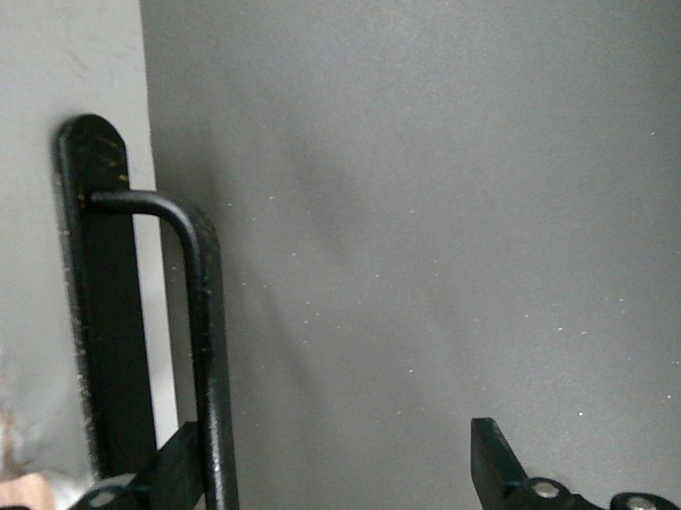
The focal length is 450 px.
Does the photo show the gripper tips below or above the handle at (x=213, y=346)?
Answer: below
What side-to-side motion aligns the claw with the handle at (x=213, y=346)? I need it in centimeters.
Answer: 3.5 to the left
